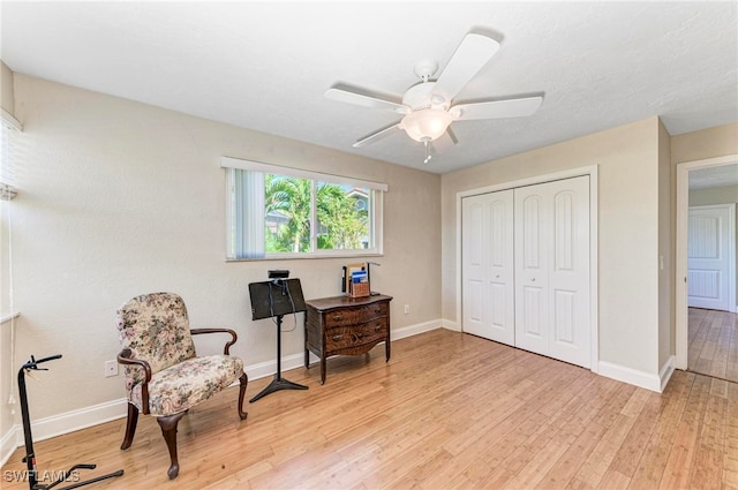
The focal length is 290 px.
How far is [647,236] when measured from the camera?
2.56m

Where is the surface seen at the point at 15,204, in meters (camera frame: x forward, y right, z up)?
(1.87, -2.29, 0.26)

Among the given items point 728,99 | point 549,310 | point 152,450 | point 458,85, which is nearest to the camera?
point 458,85

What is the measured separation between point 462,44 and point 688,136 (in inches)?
126

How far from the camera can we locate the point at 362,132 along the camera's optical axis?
2799 mm

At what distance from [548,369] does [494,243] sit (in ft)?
5.13

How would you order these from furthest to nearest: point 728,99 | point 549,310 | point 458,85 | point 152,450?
point 549,310
point 728,99
point 152,450
point 458,85

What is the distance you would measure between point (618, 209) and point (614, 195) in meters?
0.14

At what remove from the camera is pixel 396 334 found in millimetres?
3852

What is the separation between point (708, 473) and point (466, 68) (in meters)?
2.55

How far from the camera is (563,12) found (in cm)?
136

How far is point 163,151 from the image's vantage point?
235 cm

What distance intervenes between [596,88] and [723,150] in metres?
1.79

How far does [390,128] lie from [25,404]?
8.13ft

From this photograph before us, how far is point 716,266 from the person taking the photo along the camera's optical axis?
17.7 feet

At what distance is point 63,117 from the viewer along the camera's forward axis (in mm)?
2004

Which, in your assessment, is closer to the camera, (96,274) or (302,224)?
(96,274)

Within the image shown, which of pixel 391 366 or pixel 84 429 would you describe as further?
pixel 391 366

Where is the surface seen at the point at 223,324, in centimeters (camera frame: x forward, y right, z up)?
(259, -131, -72)

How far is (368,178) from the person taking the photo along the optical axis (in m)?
3.60

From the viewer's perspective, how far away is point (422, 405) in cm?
231

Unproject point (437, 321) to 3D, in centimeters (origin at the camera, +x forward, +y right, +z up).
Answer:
(438, 104, -115)

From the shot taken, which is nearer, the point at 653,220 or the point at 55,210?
the point at 55,210
